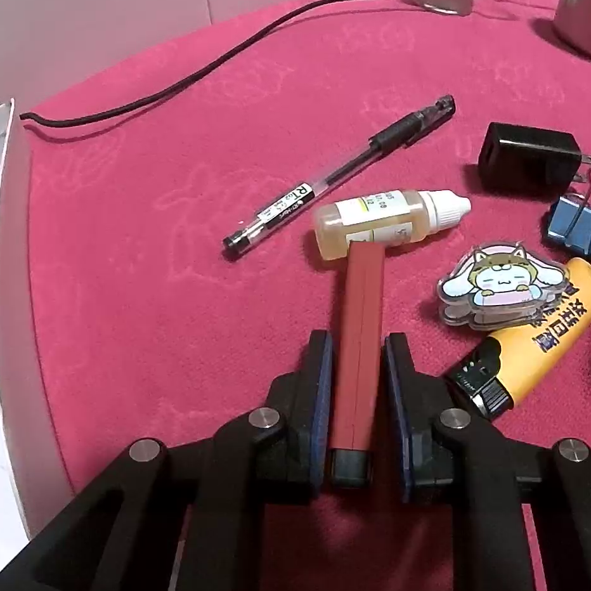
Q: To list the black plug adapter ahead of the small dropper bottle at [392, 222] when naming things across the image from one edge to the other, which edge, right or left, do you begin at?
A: right
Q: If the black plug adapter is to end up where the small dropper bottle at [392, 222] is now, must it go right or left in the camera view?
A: left
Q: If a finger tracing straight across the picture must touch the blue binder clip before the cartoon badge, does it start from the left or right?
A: right
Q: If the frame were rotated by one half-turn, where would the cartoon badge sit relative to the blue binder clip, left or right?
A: right
